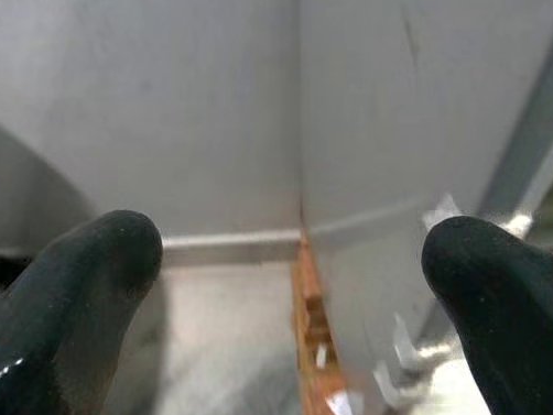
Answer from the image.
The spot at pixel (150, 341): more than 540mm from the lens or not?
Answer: yes
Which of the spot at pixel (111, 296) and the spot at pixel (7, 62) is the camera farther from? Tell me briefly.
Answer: The spot at pixel (7, 62), it's more distant.
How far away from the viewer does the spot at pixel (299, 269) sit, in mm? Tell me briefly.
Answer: About 924mm.
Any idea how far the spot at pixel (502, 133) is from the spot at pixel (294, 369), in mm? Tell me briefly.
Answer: My estimate is 751mm.
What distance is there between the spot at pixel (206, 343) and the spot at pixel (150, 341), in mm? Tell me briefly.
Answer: Around 112mm.
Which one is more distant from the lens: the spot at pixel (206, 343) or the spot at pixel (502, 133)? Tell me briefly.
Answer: That would be the spot at pixel (206, 343).
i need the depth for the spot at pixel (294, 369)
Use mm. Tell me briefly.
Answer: Its depth is about 829mm.
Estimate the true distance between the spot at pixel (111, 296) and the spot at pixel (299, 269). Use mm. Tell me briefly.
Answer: 858mm or so.
